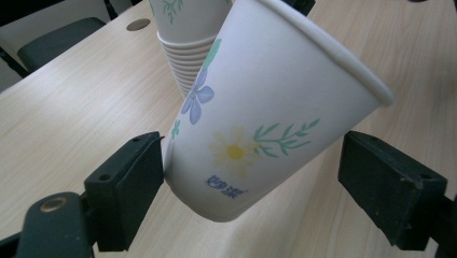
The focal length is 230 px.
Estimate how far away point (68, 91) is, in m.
0.35
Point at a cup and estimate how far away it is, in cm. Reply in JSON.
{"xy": [285, 90], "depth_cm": 6.8}
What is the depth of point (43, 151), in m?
0.28
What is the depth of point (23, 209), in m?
0.23
